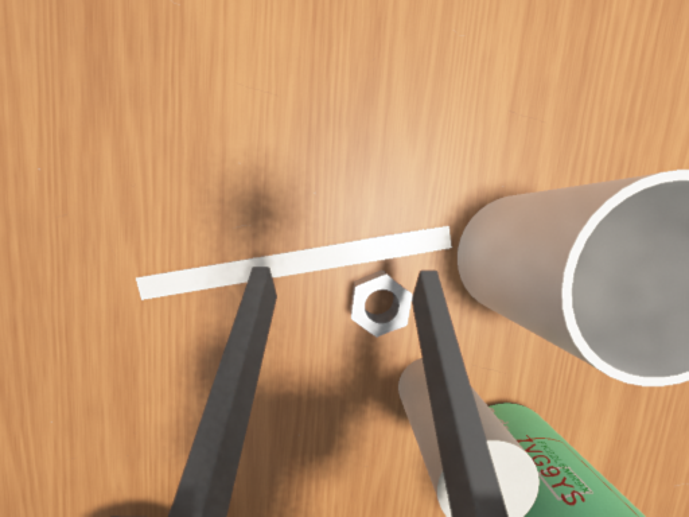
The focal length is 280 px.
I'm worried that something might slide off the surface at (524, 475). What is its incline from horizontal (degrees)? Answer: Around 0°.
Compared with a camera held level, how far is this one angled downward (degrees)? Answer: Around 83°.
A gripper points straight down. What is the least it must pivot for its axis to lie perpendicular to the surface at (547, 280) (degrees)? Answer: Around 90°.
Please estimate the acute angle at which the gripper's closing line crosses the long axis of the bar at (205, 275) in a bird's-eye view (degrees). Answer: Around 11°.
